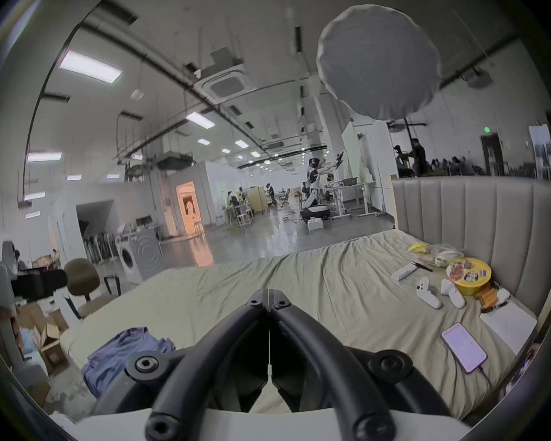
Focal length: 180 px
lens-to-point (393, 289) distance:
0.56 meters.
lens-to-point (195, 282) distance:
1.16 meters.
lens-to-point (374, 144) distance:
2.57 meters.
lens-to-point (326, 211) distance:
4.07 meters.
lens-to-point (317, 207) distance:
4.12 meters.
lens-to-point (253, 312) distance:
0.09 meters.
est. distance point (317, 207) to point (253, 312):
4.17 meters.
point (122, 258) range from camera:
2.07 meters.
